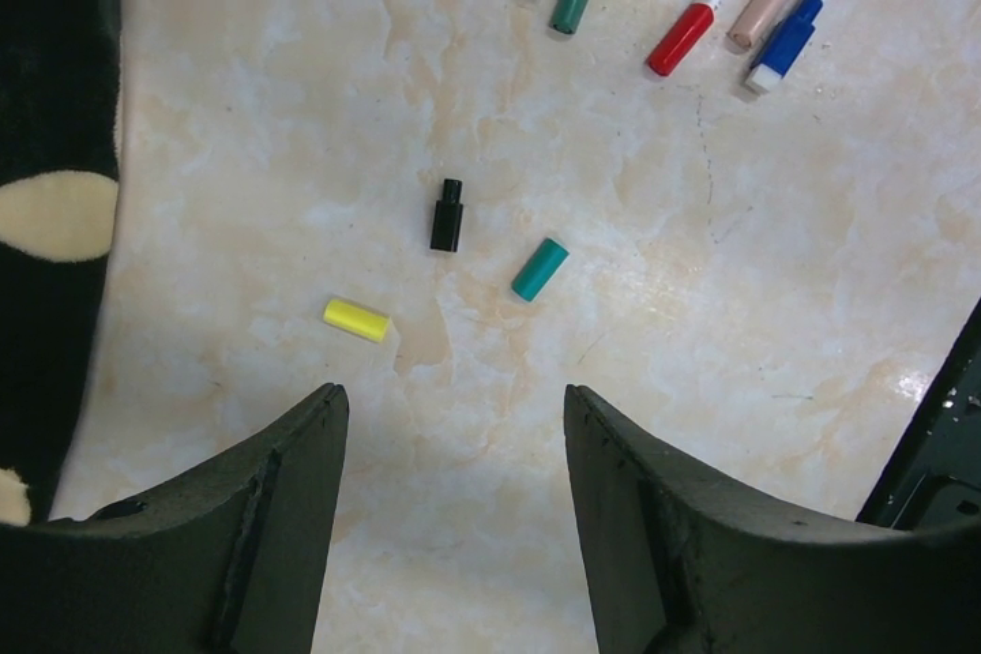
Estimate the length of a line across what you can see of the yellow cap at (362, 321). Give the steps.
Actual size ≈ 3.1 cm
Edges: (325, 308), (384, 330)
Apparent size = √((384 − 325)² + (330 − 308)²) = 63 px
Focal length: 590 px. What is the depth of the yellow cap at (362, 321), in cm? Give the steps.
Depth = focal length × actual size ÷ apparent size = 590 × 3.1 ÷ 63 = 29.0 cm
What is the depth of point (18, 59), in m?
0.231
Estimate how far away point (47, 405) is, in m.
0.278
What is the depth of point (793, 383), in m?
0.290
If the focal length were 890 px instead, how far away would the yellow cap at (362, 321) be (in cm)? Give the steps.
Depth = focal length × actual size ÷ apparent size = 890 × 3.1 ÷ 63 = 43.8 cm
